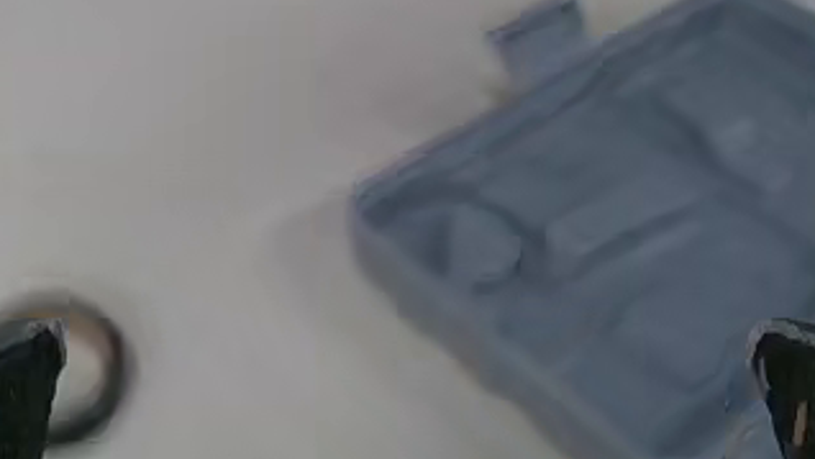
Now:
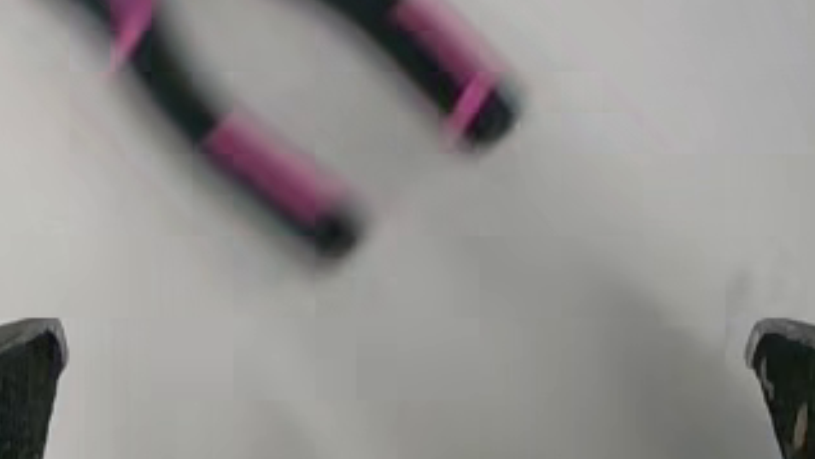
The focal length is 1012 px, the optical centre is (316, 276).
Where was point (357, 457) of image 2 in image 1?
out of view
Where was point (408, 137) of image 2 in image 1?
out of view
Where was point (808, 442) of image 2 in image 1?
on the gripper
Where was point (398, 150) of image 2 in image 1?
out of view
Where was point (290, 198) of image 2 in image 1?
out of view
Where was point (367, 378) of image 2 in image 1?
out of view
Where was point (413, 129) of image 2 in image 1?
out of view
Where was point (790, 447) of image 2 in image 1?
on the gripper
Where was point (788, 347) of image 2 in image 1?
on the gripper
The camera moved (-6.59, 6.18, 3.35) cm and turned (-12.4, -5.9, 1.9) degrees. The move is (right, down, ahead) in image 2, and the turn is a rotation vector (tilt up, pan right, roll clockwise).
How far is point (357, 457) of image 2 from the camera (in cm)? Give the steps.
Same point in image 1: out of view, so can't triangulate
Estimated depth: about 16.5 cm
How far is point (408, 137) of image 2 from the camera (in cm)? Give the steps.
Same point in image 1: out of view, so can't triangulate
Estimated depth: about 19.8 cm
